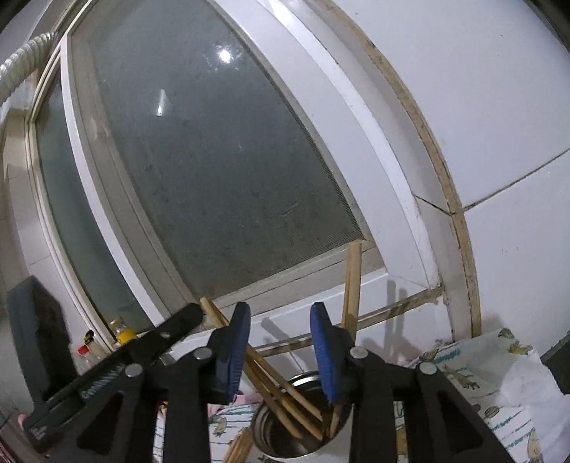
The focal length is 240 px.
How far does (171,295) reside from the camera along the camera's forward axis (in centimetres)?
33.1

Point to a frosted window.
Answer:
(212, 181)

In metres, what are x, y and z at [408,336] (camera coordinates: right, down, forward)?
(0.144, 0.119, 0.224)

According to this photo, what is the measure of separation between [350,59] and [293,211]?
6.49 inches

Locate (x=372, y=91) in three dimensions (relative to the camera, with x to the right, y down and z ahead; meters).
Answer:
(0.069, -0.112, 0.153)

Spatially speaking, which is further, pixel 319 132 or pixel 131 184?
pixel 131 184

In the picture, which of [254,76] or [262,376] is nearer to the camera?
[262,376]

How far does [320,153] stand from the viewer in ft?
0.754

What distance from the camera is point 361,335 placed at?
0.786 ft

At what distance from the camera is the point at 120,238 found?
31.0 cm

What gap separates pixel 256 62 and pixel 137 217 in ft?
0.897

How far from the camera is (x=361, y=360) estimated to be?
7.1 centimetres

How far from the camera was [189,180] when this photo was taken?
0.892 feet

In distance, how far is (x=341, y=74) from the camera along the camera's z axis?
0.187m

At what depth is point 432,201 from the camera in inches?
5.75

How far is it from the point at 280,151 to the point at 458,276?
0.671 feet

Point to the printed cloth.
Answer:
(485, 380)

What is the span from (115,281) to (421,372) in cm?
53.9
